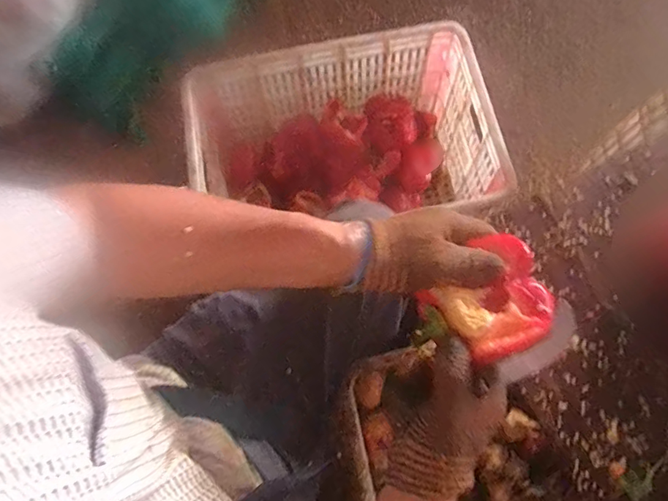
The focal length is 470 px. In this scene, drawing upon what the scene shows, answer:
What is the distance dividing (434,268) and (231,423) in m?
0.287

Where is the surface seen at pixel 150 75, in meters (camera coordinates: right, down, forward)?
(-0.453, -0.435, 1.166)

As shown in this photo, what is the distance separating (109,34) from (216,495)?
1.090 meters

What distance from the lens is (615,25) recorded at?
1.247m

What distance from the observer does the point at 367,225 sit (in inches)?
14.96

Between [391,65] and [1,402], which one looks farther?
[391,65]

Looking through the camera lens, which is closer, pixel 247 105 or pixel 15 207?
pixel 15 207

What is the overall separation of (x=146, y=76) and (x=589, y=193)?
1.023 meters

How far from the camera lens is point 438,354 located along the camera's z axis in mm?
377

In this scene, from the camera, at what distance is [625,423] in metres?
0.595

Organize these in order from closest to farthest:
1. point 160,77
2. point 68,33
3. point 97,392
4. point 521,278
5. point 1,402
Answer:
point 1,402, point 97,392, point 521,278, point 68,33, point 160,77

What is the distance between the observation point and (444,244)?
1.221ft

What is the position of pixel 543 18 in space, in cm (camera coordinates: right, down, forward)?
(57.7, -64.1, 126.0)

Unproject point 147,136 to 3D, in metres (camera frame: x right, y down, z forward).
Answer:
(-0.469, -0.288, 1.191)

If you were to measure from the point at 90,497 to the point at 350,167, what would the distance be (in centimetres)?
85.7

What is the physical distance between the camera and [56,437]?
0.245m

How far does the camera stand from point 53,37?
1.030 metres

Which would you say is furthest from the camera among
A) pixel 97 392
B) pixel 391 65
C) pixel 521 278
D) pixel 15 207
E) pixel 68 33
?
pixel 68 33

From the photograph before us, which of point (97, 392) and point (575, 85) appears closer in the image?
point (97, 392)

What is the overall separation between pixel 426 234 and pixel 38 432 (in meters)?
0.273

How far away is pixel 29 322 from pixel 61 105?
40.43 inches

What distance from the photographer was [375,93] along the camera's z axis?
1005mm

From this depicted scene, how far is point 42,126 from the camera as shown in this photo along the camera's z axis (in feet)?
3.613
